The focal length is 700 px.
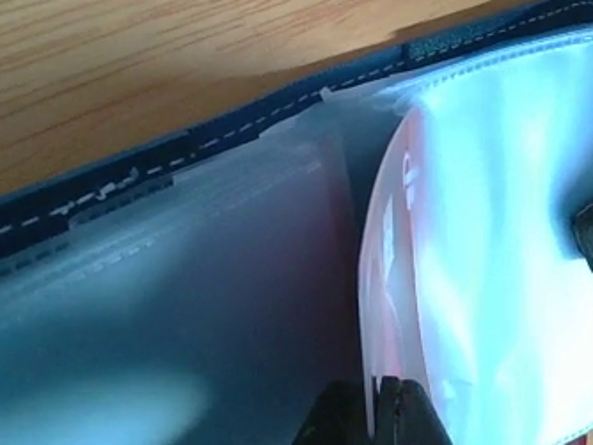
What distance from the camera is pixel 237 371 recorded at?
107mm

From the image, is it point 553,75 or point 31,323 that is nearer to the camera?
point 31,323

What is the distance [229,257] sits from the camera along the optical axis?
0.102 meters

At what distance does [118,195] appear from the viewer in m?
0.094

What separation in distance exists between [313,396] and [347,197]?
0.033 metres

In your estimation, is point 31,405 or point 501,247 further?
point 501,247

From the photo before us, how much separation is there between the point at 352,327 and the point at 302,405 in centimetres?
1.5

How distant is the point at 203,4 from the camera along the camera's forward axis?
0.095m

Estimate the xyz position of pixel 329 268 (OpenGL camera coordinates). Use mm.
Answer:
(5, -7, -113)

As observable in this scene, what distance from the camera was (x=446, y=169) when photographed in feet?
0.394

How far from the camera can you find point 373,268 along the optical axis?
10.5 centimetres

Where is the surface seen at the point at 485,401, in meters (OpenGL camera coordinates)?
(0.039, -0.037, -0.142)

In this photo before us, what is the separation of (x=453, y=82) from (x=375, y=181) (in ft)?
0.084

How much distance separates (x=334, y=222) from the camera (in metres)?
0.112

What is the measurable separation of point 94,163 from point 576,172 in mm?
93

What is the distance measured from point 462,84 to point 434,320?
0.140ft

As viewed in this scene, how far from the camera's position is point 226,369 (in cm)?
10.6

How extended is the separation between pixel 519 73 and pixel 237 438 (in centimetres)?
7.9

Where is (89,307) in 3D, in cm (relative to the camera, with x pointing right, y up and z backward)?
(-2.6, -1.1, -9.3)

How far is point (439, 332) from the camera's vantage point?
0.128 meters
